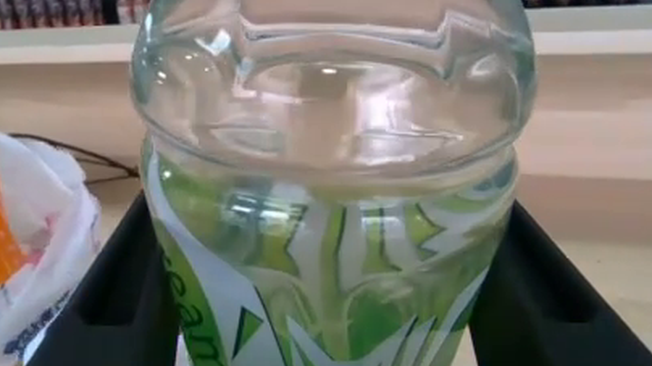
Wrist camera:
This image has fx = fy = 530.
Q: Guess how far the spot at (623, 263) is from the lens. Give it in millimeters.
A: about 447 millimeters
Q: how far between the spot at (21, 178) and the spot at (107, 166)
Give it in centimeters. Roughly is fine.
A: about 21 centimeters
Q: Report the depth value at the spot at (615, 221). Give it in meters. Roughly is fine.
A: about 0.50 meters
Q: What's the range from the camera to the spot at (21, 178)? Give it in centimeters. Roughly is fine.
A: about 46 centimeters
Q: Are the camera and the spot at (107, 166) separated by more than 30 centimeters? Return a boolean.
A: true
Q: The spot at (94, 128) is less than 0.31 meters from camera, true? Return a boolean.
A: false
